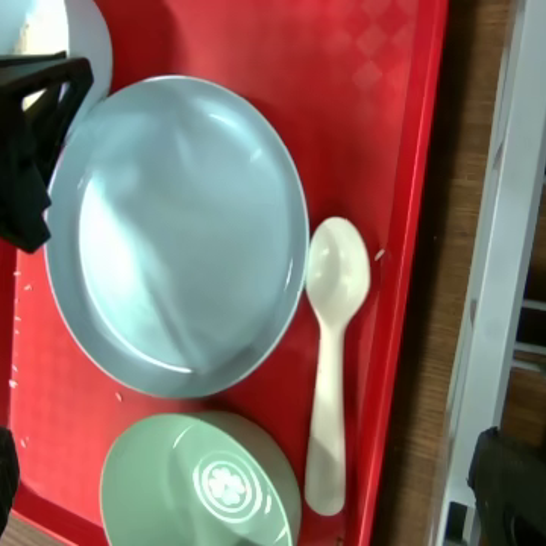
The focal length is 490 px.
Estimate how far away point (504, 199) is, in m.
0.14
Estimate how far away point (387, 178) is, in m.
0.24
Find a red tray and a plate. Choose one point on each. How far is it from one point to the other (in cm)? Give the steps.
Red tray: at (331, 61), depth ≈ 25.2 cm
Plate: at (179, 225), depth ≈ 29.8 cm
Offset across the image ≈ 11.6 cm
Depth offset = 29.8 - 25.2 = 4.6 cm
Straight-line distance = √(offset across the image² + depth offset²) = √(11.6² + 4.6²) = 12.5 cm
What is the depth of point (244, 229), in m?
0.28
